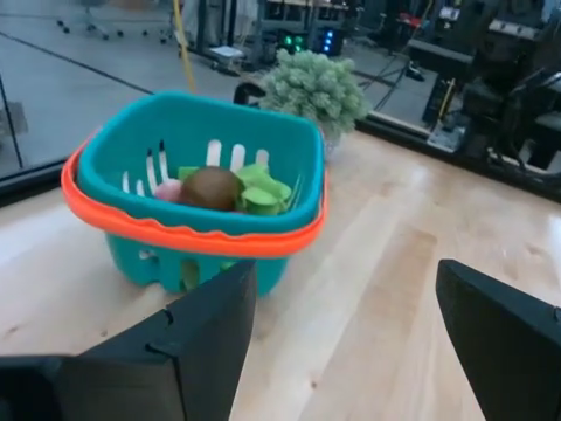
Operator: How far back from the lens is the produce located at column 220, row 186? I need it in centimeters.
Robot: Somewhere near 35.4 cm.
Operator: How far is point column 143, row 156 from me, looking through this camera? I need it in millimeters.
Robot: Its depth is about 362 mm.
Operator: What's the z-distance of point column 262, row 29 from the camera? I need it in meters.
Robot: Maybe 4.011 m.
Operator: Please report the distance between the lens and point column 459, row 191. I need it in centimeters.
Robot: Its depth is about 55.9 cm.
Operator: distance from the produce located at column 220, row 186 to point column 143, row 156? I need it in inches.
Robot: Close to 3.0 in.
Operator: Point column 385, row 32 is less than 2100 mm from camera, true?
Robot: no
